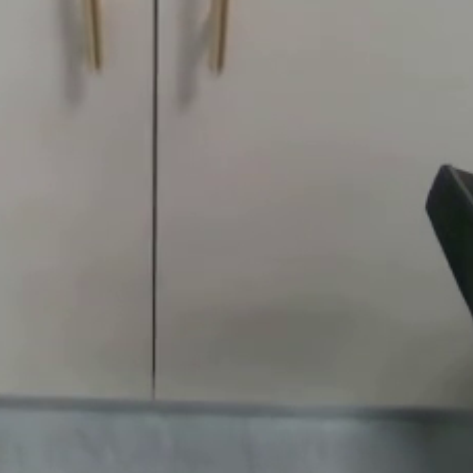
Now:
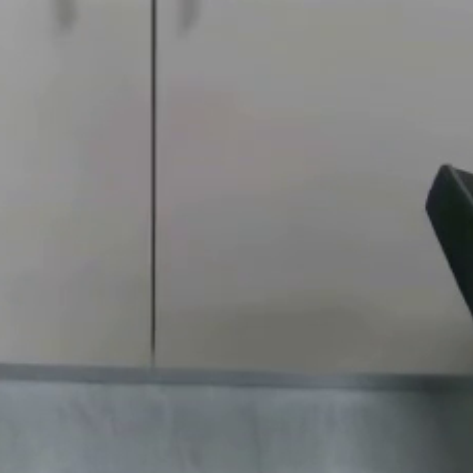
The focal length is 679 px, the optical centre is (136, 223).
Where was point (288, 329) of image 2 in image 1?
[281, 366]
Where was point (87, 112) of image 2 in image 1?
[92, 170]
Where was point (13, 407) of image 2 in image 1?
[16, 435]
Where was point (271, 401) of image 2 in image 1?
[266, 430]
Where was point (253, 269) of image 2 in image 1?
[247, 312]
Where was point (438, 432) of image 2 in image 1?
[427, 461]
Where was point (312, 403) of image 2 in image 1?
[306, 432]
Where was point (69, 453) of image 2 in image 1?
out of view
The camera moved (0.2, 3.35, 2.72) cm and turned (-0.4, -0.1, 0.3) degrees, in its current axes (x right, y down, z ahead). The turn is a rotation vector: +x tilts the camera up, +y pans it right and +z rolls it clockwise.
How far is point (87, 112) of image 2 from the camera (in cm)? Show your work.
Match in image 1: (92, 170)
Lens distortion: small
Without the rotation = (92, 170) rotated by (0.4, 0.1, -0.3) degrees = (93, 165)
Shift in y = 165 − 112 = 53 px
Pixels from centre = 165 − 223 = -58 px
Depth = (focal length × move down − pixels from centre × move ahead) / shift = (679 × 3.35 − (-58) × 2.72) / 53 = (2274.65 − (-157.76)) / 53 = 2432.41 / 53 = 45.9 cm
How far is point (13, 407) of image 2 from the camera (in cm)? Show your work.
Match in image 1: (16, 435)
Lens distortion: small
Without the rotation = (16, 435) rotated by (0.4, 0.1, -0.3) degrees = (19, 430)
Shift in y = 430 − 407 = 23 px
Pixels from centre = 430 − 223 = 207 px
Depth = (focal length × move down − pixels from centre × move ahead) / shift = (679 × 3.35 − 207 × 2.72) / 23 = (2274.65 − 563.04) / 23 = 1711.61 / 23 = 74.4 cm
